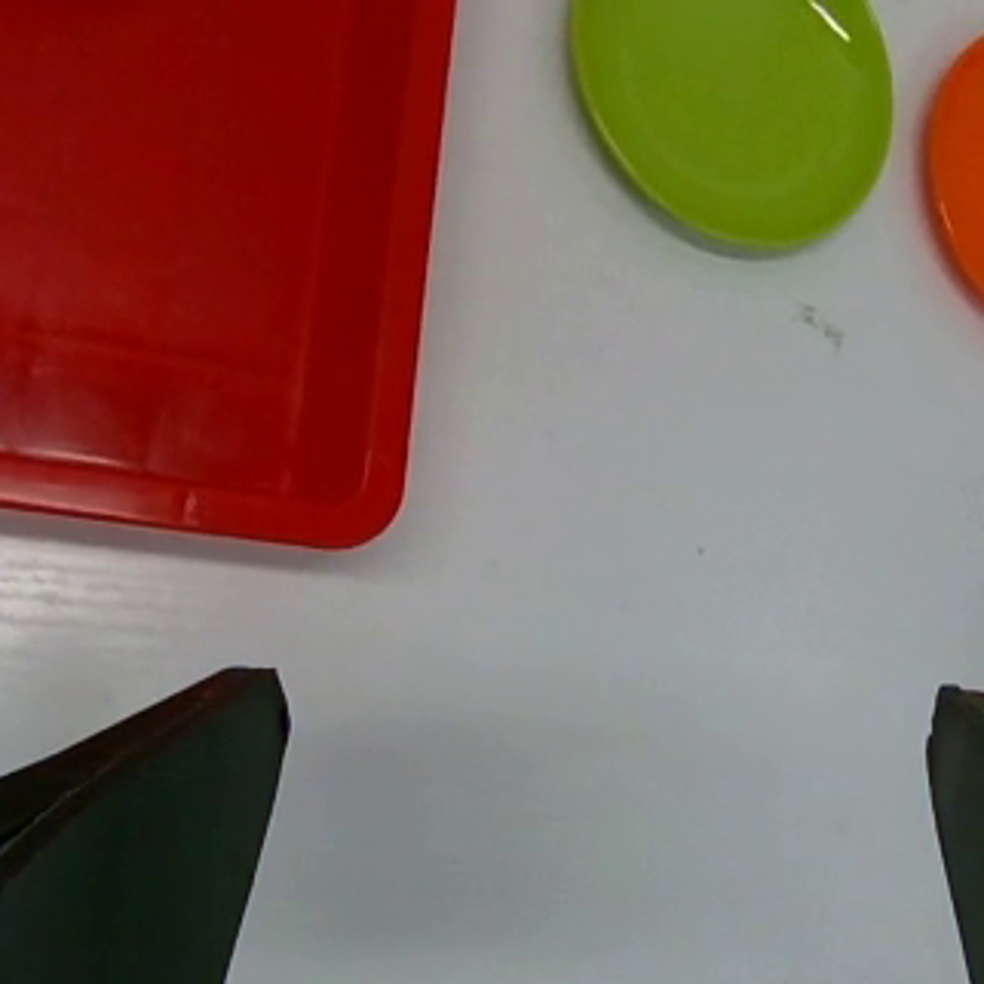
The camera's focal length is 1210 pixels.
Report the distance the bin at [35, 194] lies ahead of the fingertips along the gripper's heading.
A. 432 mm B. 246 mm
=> B.
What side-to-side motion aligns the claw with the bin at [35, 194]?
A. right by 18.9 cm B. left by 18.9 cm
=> B.
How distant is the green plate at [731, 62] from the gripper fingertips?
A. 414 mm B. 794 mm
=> A.
